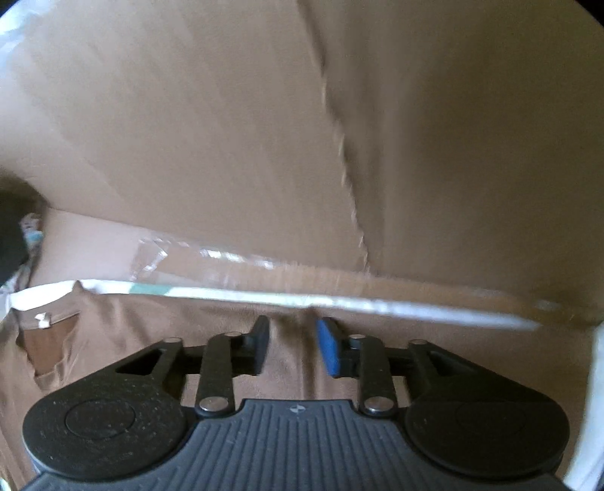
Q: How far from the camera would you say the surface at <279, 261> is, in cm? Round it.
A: 19 centimeters
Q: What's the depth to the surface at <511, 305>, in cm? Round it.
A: 13 centimeters
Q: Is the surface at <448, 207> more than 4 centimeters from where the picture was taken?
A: yep
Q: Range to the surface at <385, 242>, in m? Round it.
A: 0.14 meters
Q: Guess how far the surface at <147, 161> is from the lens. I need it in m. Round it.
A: 0.15 meters
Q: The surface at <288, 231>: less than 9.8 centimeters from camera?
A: nope
